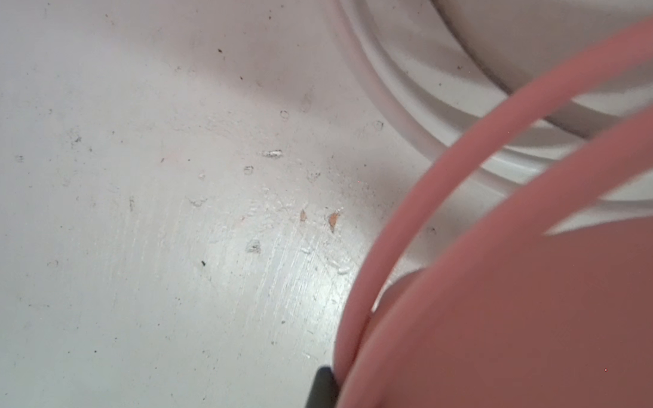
What distance is there between the spot at pixel x=80, y=205 and the spot at pixel x=266, y=45 in centimetres? Leave out the unit.
=> 10.3
What distance is there between the spot at pixel x=255, y=44 and the spot at pixel x=135, y=309 in centimetres? Leave out the unit.
=> 12.3
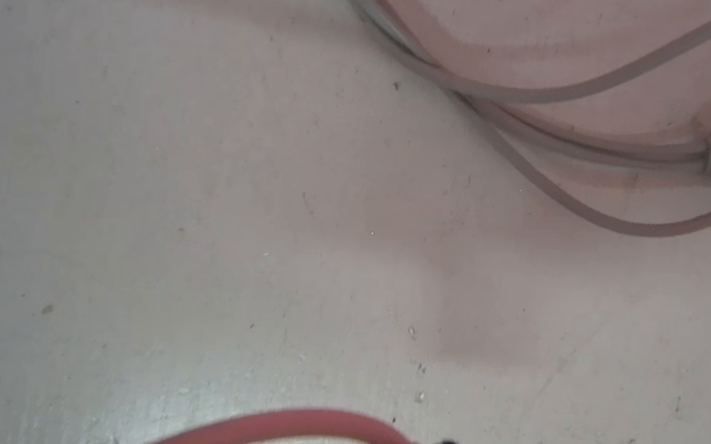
What distance is there between the spot at pixel x=572, y=372 and the spot at pixel x=597, y=4 in centimetres? Leave out the unit.
=> 11.2
What distance is there between the spot at pixel x=147, y=376 and the spot at pixel x=682, y=197 in centimetres? Leave out the unit.
=> 17.8
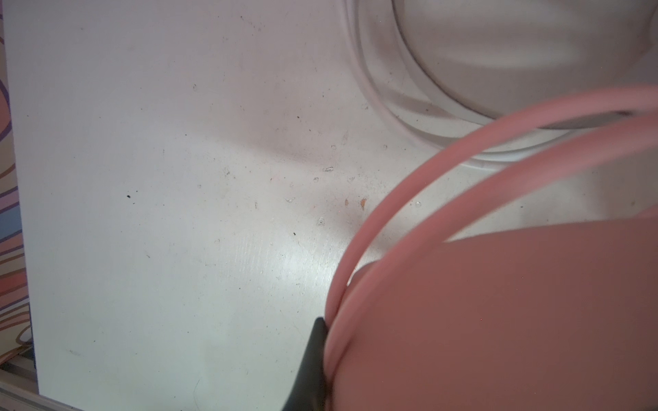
What distance is there between the spot at pixel x=272, y=332 and the spot at pixel x=529, y=12 in centimetres? Leave out the unit.
=> 28.3
What distance is there between the spot at pixel x=284, y=202 and the spot at pixel x=220, y=174 in centimetres? Leave out the unit.
=> 5.5
